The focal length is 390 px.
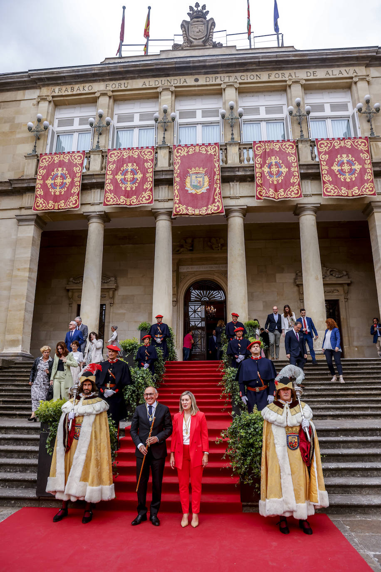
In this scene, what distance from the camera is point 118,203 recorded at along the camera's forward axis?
15.6 metres

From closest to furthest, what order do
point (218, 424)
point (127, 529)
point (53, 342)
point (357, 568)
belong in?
point (357, 568)
point (127, 529)
point (218, 424)
point (53, 342)

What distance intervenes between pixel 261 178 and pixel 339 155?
10.5ft

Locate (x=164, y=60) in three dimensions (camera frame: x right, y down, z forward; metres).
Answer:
(-1.19, -10.30, 18.05)

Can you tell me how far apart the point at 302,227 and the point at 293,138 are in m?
4.23

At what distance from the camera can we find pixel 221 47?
757 inches

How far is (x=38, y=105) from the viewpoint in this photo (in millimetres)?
18656

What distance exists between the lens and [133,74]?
18.3 m

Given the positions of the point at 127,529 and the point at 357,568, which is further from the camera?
the point at 127,529

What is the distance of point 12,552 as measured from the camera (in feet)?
14.6

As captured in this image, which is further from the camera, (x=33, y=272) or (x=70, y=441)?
(x=33, y=272)

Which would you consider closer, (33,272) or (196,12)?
(33,272)

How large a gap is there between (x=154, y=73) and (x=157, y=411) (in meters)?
17.1

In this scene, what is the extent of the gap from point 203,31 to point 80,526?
21856 mm

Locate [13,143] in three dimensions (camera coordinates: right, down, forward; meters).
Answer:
(-8.20, -6.60, 18.30)

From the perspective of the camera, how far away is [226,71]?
18.0 metres

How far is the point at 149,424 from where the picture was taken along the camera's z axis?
5.64 metres

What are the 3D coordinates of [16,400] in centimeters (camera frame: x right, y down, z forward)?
(-476, 314, 1078)

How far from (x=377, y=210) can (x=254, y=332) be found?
23.4 ft

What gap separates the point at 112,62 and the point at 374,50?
12162mm

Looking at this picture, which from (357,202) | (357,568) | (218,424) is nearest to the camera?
(357,568)

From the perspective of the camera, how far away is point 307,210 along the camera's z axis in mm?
15453

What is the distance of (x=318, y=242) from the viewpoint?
1795 cm
